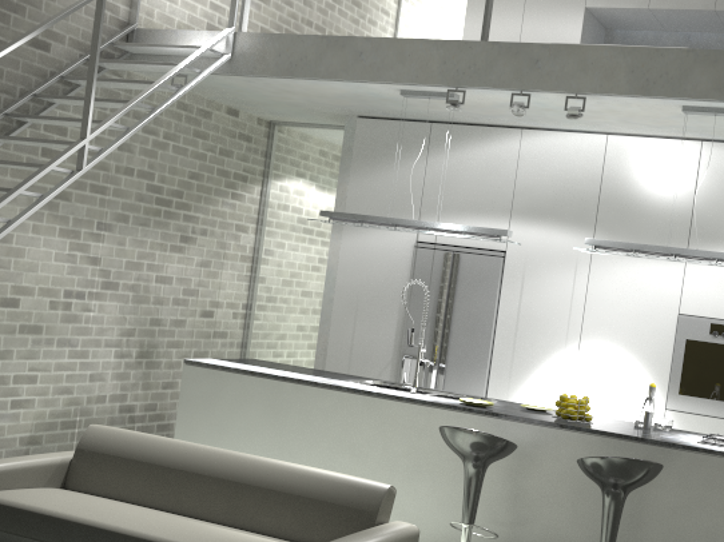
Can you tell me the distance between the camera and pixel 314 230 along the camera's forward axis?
1059 centimetres

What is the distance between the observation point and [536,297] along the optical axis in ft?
29.5

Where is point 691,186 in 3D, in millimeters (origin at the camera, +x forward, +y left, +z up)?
(8535, -2384, 613)

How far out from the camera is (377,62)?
8.02 m

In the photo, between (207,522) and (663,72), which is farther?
(663,72)

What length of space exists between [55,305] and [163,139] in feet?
5.59

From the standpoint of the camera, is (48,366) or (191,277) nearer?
(48,366)

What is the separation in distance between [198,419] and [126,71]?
274 centimetres

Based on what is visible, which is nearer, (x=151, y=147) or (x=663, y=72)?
(x=663, y=72)

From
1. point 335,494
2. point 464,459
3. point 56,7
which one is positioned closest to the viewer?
point 335,494

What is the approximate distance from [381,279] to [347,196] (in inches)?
29.5

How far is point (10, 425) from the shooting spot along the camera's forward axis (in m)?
8.22

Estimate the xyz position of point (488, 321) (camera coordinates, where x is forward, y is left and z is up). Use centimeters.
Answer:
(910, -97, -39)

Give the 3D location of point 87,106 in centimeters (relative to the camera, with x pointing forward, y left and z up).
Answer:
(722, 165, 99)

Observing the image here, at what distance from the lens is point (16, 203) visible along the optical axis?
8.05 m

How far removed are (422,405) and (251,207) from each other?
395 centimetres

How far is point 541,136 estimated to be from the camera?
29.7ft

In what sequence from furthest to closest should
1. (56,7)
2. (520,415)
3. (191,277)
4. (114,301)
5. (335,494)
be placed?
(191,277)
(114,301)
(56,7)
(520,415)
(335,494)

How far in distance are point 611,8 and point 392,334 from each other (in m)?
3.96

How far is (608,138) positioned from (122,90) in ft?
11.9

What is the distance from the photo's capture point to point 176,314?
9859 millimetres

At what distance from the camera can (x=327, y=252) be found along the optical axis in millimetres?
10518

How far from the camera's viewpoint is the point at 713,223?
27.7 ft
